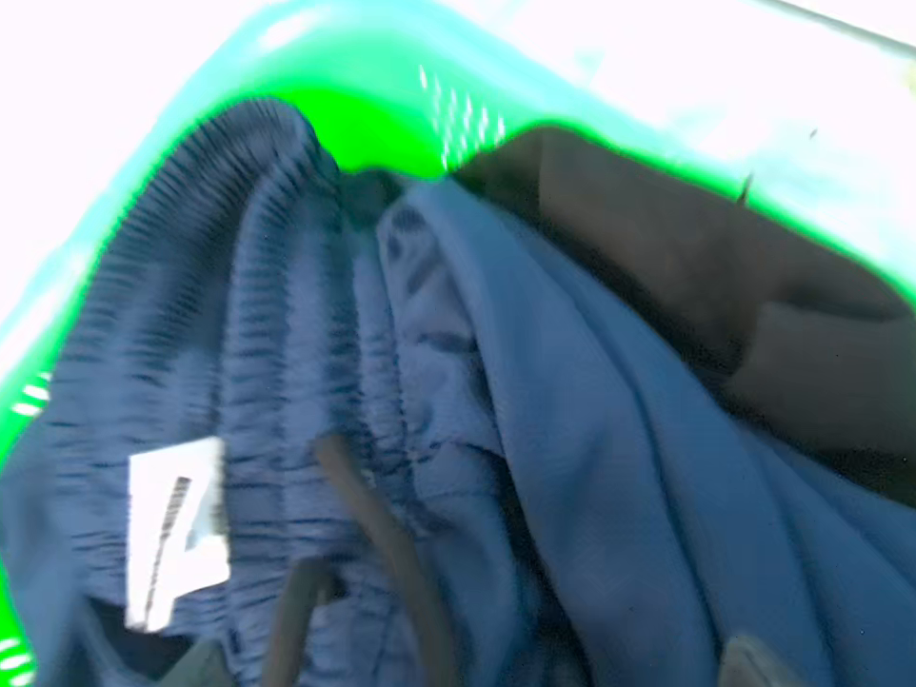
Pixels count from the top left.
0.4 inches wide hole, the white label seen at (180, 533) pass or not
no
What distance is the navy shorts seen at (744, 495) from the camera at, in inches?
Estimated at 4.9 inches.
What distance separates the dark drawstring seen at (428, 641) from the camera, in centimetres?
Roughly 11.7 centimetres.
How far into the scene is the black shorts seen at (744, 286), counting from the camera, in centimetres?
The camera is 15.6 centimetres from the black shorts seen at (744, 286).
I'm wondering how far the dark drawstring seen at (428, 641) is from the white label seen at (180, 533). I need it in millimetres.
That's roughly 62 millimetres.
